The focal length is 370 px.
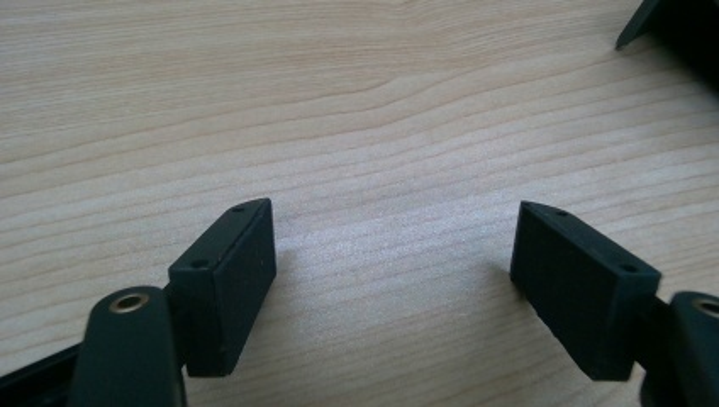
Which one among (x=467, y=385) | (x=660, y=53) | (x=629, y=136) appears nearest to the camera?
(x=467, y=385)

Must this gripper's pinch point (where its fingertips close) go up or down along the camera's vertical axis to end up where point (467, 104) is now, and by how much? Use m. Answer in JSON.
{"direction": "up", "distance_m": 0.046}

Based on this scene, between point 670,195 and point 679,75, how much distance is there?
0.208 ft

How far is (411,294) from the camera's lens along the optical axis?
0.108 meters

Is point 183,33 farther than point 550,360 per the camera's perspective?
Yes

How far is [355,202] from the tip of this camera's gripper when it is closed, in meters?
0.016

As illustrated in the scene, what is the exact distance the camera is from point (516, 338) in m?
0.102

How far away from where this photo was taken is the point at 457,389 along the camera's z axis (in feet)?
0.314

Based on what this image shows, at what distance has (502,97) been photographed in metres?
0.145

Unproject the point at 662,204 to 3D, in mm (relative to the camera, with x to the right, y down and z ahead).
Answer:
(102, 0, 124)

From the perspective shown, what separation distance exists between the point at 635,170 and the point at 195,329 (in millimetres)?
147

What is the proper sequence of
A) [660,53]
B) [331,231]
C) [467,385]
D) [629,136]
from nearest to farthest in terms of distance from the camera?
1. [467,385]
2. [331,231]
3. [629,136]
4. [660,53]

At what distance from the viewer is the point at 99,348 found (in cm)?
5.2

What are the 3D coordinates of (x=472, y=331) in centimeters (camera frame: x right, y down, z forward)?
(3.1, 3.6, 10.3)

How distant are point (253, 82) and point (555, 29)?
135mm

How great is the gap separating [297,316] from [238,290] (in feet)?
0.120

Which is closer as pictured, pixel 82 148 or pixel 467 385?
pixel 467 385

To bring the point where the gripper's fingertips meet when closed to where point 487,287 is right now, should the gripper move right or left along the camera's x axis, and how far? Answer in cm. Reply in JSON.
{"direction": "right", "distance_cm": 2.8}

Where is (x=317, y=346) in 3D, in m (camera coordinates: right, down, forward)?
(-0.011, 0.039, 0.100)

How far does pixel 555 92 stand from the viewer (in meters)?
0.147

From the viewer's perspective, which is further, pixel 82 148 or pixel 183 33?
pixel 183 33

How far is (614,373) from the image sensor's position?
6.6cm

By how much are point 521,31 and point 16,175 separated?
205 mm

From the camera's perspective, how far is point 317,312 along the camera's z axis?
0.105 meters

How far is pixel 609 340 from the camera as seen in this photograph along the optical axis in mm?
63

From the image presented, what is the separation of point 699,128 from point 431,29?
0.366 ft

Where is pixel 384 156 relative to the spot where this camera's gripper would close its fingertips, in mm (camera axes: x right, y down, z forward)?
(-1, -24, 17)
